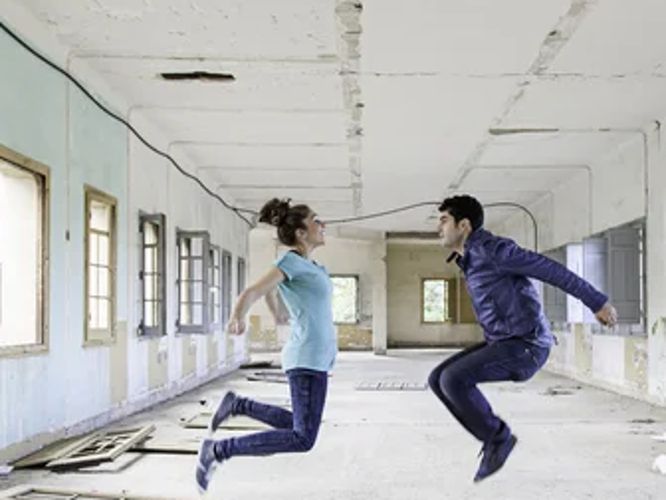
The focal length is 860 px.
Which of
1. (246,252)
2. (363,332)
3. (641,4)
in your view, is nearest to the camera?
(641,4)

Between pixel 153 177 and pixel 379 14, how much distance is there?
4.55 metres

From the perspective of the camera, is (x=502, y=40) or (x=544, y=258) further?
(x=502, y=40)

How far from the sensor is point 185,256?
1141cm

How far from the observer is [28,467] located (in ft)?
17.7

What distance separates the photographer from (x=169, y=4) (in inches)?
228

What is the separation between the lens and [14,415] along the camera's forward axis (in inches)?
224

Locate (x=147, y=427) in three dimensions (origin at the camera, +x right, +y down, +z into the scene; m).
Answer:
(-1.51, 1.45, 7.07)

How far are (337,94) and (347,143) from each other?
7.58ft

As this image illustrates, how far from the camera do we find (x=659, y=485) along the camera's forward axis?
15.3 ft

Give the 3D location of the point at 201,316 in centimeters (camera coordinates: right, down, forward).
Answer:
(-180, 92, 1197)

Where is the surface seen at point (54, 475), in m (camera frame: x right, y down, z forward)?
(-1.67, 1.35, 5.22)

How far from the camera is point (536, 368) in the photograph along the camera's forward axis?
11.7ft

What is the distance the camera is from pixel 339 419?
7.88 metres

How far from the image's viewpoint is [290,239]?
3825 mm

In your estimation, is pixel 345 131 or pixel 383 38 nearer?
pixel 383 38

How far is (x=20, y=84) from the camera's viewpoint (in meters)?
5.95

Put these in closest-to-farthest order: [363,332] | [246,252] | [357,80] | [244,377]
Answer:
1. [357,80]
2. [244,377]
3. [246,252]
4. [363,332]

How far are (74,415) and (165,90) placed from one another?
118 inches

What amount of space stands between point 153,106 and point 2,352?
3.70 m

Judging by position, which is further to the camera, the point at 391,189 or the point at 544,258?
the point at 391,189

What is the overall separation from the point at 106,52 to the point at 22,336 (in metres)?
2.27

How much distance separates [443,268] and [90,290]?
16.4 meters
